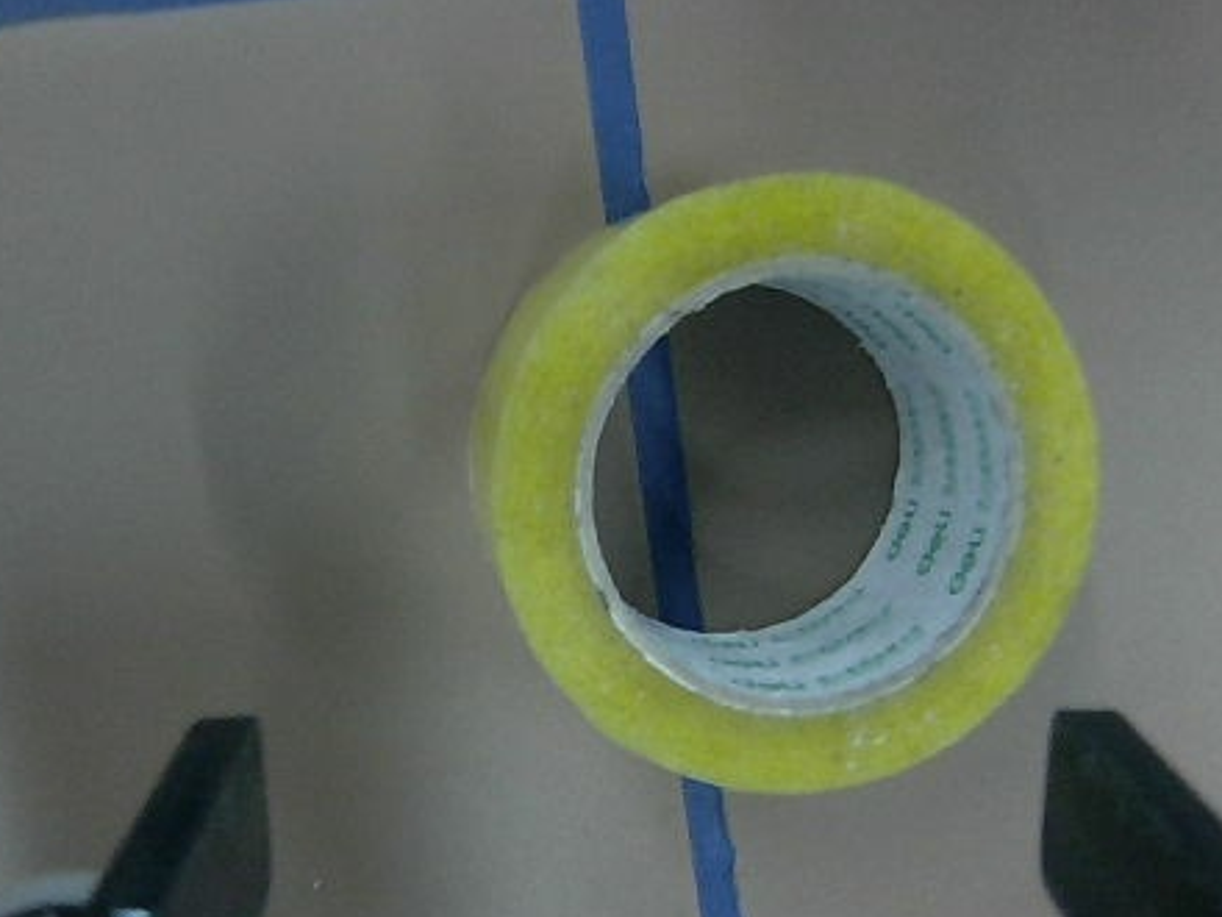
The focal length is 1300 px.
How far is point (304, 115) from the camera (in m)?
0.256
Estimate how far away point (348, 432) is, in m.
0.263
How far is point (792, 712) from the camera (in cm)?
23.2
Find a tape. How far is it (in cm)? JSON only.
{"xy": [834, 696], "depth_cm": 23.3}
